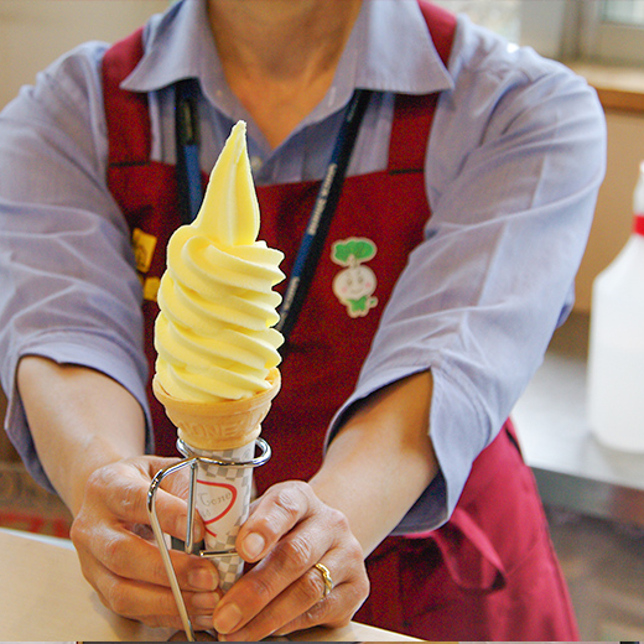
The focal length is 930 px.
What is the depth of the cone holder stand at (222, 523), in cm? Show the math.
Edge pixels: (240, 448), (193, 641)
Actual span ~ 12.9 cm
Span in pixels = sqrt((240 - 193)**2 + (641 - 448)**2) = 199 px
Depth = focal length * actual span / span in pixels = 930 * 12.9 / 199 = 60.3 cm
